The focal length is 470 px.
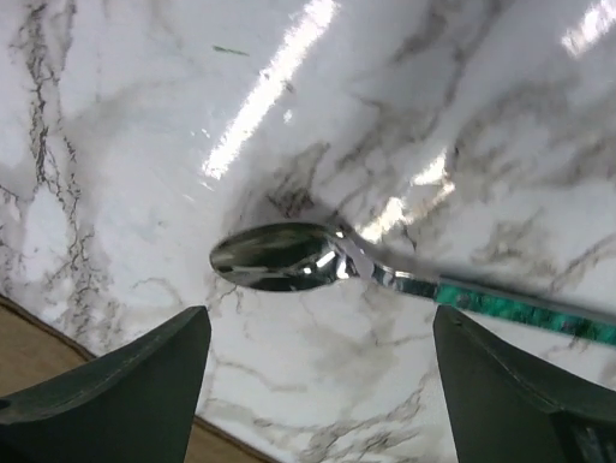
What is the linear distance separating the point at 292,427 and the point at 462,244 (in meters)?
0.178

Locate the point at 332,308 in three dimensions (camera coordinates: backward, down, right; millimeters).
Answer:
(-236, 39, 12)

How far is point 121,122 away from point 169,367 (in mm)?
131

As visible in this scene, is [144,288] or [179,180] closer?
[179,180]

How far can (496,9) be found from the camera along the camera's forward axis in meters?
0.148

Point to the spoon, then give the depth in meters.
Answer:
(431, 284), 0.200 meters

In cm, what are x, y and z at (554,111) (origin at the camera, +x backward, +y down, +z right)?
(-15.9, -4.2, 8.5)

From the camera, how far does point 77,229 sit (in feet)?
0.824

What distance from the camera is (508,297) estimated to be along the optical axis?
0.197 m

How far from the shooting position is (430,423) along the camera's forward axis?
26.6 cm

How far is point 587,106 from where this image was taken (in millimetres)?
156

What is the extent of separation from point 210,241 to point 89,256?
7.6 cm

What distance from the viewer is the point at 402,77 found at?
168 millimetres

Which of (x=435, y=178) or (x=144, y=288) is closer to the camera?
(x=435, y=178)

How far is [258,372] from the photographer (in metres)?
0.279

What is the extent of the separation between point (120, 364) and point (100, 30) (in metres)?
0.144

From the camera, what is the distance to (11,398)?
0.264ft

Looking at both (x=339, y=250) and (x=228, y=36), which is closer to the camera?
(x=228, y=36)
